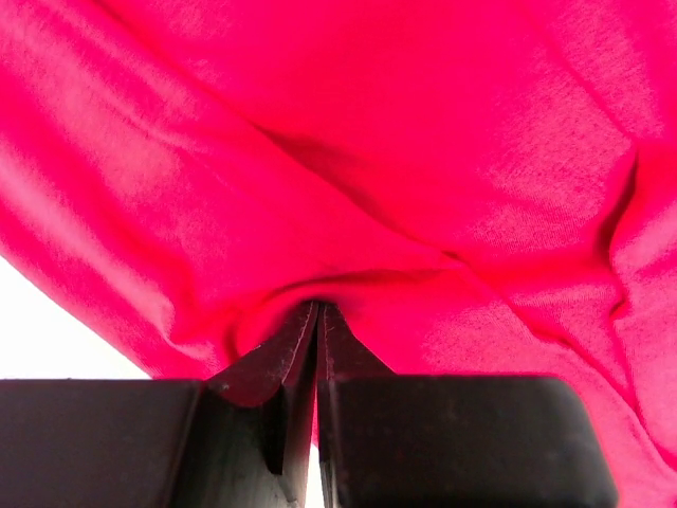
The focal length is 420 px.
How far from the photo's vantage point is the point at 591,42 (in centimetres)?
10.6

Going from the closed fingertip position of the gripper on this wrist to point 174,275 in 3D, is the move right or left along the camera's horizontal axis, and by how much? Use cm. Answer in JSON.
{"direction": "left", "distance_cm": 4.7}

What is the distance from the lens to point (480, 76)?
4.38 inches

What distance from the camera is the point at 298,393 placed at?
0.250 feet

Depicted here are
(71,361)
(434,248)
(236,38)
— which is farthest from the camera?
(71,361)

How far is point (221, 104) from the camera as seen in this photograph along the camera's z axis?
11.5cm

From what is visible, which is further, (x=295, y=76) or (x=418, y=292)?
(x=418, y=292)

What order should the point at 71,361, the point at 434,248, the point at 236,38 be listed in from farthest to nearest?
the point at 71,361 > the point at 434,248 > the point at 236,38

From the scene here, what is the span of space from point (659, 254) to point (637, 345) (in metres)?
0.034

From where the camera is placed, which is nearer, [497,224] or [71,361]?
[497,224]

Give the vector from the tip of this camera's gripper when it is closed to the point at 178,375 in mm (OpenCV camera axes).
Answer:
(-51, 25, 0)

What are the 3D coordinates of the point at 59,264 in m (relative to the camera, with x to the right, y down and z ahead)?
(-0.090, 0.001, 0.134)

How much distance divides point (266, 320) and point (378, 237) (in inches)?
1.83

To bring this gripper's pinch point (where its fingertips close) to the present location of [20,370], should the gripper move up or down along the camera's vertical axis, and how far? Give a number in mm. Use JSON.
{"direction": "down", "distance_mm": 27}

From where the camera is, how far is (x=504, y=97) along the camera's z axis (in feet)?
0.370

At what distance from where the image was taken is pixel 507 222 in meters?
0.125

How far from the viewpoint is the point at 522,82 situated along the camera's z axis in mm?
111

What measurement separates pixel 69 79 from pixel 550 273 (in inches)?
6.07

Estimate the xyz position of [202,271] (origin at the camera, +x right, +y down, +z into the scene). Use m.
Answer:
(-0.043, 0.004, 0.135)

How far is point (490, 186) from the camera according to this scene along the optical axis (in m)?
0.121

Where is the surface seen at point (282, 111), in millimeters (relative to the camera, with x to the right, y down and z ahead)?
(-14, -42, 116)

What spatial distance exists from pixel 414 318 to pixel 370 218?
3.7cm

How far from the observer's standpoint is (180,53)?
0.364 ft

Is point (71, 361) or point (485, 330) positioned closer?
point (485, 330)

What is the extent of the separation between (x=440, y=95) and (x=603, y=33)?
4.2 cm

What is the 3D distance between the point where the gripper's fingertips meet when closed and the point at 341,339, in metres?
0.048
